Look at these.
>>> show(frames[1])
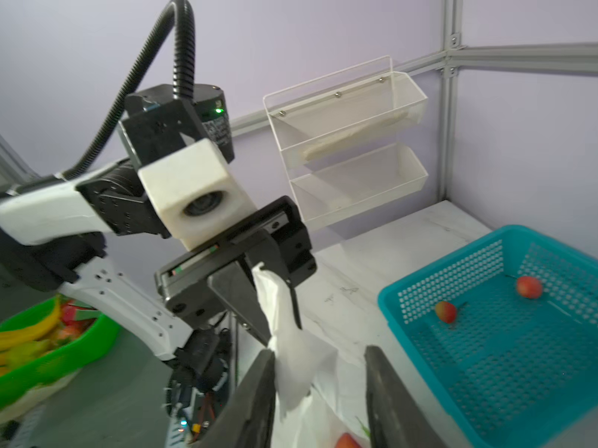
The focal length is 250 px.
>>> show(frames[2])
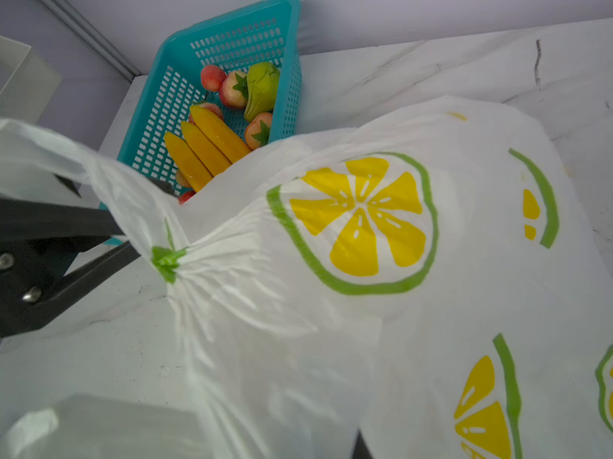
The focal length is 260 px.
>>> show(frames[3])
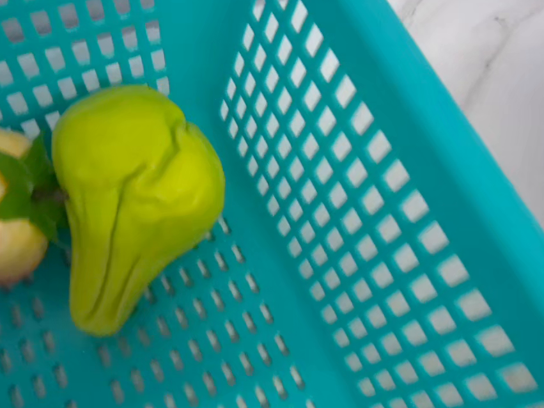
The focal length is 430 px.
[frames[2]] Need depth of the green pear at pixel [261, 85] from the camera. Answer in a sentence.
Looking through the camera, the green pear at pixel [261, 85] is about 396 mm away.
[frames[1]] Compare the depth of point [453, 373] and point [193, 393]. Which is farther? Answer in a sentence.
Comparing point [193, 393] and point [453, 373], the more distant object is point [193, 393].
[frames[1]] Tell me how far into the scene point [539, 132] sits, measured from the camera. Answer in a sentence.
The range from the camera to point [539, 132] is 461 mm.
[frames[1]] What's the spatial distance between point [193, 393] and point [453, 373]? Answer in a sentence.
The distance from point [193, 393] to point [453, 373] is 511 mm.
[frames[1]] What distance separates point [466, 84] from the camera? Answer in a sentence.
The range from the camera to point [466, 84] is 593 mm.
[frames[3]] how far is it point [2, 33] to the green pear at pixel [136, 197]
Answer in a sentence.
The green pear at pixel [136, 197] lies at a distance from point [2, 33] of about 80 mm.
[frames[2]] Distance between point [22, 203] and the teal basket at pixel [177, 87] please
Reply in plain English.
Straight-line distance, point [22, 203] to the teal basket at pixel [177, 87]: 420 mm.
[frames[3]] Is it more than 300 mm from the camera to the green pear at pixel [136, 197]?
no
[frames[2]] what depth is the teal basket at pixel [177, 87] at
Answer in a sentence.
Looking through the camera, the teal basket at pixel [177, 87] is about 460 mm away.
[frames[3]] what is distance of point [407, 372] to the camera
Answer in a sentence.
Point [407, 372] is at a depth of 158 mm.
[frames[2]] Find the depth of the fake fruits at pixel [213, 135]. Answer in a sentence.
The fake fruits at pixel [213, 135] sit 399 mm from the camera.
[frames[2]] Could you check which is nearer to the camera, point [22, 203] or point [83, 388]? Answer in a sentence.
Measured from the camera, the closer of point [22, 203] and point [83, 388] is point [22, 203].
